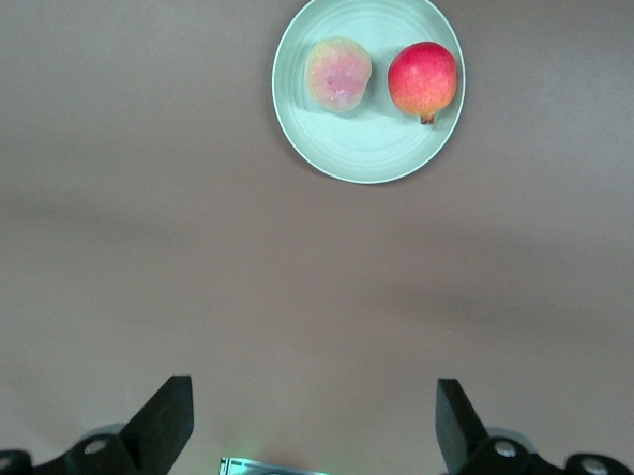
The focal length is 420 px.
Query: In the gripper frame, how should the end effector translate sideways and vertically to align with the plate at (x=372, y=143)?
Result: 4.8 centimetres to the right and 13.4 centimetres up
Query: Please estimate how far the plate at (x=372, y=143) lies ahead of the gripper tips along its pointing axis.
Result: 37.3 centimetres
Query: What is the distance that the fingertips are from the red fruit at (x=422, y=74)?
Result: 36.2 centimetres
